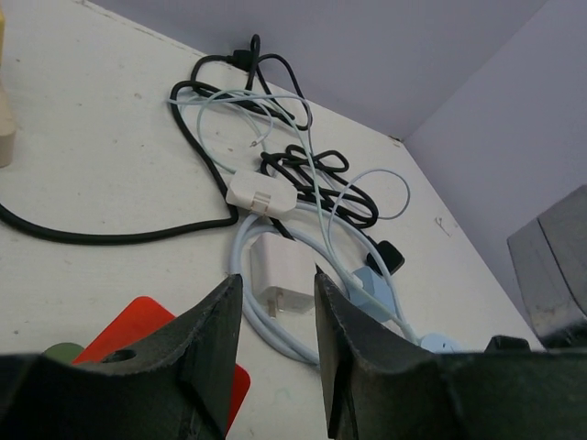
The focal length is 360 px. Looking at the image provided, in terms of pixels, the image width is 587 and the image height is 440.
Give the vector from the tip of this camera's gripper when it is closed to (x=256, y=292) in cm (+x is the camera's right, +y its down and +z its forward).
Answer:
(-2.6, 3.2, 14.0)

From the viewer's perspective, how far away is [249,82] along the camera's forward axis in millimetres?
521

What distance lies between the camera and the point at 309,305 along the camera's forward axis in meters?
0.309

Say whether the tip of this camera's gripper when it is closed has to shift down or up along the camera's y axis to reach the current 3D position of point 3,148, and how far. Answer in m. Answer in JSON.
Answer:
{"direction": "up", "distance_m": 0.071}

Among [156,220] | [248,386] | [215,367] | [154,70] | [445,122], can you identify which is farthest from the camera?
[445,122]

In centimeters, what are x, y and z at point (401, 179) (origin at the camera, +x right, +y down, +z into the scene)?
(19.7, -8.5, 68.9)

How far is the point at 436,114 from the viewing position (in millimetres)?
856

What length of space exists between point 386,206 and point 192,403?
0.524 m

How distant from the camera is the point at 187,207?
0.310 m

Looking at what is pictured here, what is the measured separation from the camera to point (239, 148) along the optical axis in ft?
1.364

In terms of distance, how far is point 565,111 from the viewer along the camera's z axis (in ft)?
2.149

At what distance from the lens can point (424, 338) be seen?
1.171 feet

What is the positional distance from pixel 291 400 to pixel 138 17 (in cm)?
50.3

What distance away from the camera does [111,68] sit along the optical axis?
14.36 inches

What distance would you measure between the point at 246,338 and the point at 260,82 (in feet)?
1.425

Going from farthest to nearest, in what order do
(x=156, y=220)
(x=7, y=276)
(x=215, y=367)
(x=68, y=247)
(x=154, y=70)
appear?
(x=154, y=70)
(x=156, y=220)
(x=68, y=247)
(x=7, y=276)
(x=215, y=367)

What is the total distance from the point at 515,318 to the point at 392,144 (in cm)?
41.9

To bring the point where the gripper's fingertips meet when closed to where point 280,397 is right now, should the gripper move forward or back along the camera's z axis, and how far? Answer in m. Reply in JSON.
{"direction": "forward", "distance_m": 0.104}

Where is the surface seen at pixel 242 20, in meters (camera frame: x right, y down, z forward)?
(-0.084, -0.300, 0.525)

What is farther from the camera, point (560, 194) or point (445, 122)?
point (445, 122)

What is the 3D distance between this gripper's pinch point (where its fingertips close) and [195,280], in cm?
14.2

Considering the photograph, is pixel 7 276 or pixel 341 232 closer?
pixel 7 276

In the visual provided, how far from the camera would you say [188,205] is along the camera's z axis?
0.313m

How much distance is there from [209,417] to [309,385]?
203 millimetres

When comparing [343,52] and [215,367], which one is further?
[343,52]

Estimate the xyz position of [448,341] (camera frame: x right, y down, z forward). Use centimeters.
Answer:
(15.9, 12.6, 37.9)

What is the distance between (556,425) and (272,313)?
0.867 feet
